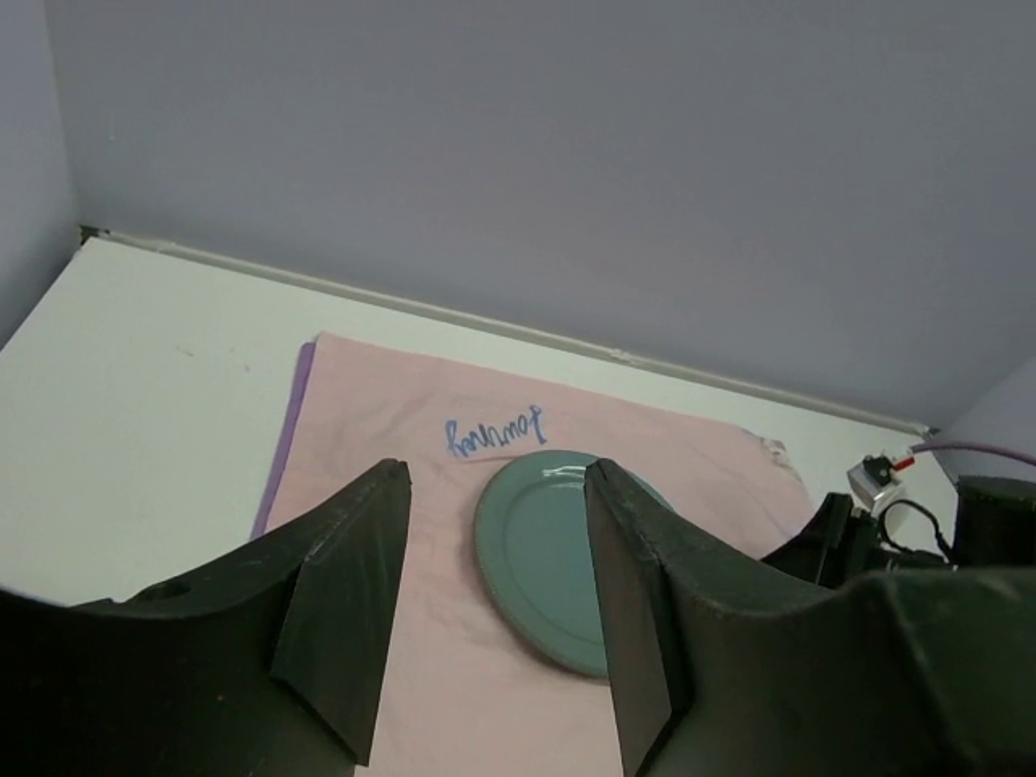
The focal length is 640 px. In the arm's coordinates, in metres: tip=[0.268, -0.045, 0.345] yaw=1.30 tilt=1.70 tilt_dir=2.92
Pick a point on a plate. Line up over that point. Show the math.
Plate: at (530, 513)
Where the gripper would land: below the picture
Offset right in the picture ≈ 0.127 m
Offset up in the picture ≈ 0.244 m
Picture right, in the arm's axes = (cos(yaw), sin(yaw)) = (cos(1.30), sin(1.30)) = (0.267, 0.964)
Picture up, in the arm's axes = (-sin(yaw), cos(yaw)) = (-0.964, 0.267)
Move = offset right × picture right + offset up × picture up = 0.127 × (0.267, 0.964) + 0.244 × (-0.964, 0.267) = (-0.201, 0.188) m
Target = tip + move = (0.268, -0.045) + (-0.201, 0.188) = (0.067, 0.143) m
Length of the move = √((-0.201)² + 0.188²) = 0.275 m
Lined up before moving (within 0.02 m)? 0.275 ≥ 0.02, so no
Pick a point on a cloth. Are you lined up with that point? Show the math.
Cloth: at (473, 704)
Where the gripper would land: below the picture
Offset right in the picture ≈ 0.088 m
Offset up in the picture ≈ 0.078 m
Picture right, in the arm's axes = (cos(yaw), sin(yaw)) = (cos(1.30), sin(1.30)) = (0.267, 0.964)
Picture up, in the arm's axes = (-sin(yaw), cos(yaw)) = (-0.964, 0.267)
Move = offset right × picture right + offset up × picture up = 0.088 × (0.267, 0.964) + 0.078 × (-0.964, 0.267) = (-0.052, 0.106) m
Target = tip + move = (0.268, -0.045) + (-0.052, 0.106) = (0.216, 0.061) m
Length of the move = √((-0.052)² + 0.106²) = 0.118 m
Lined up (within 0.02 m)? 0.118 ≥ 0.02, so no
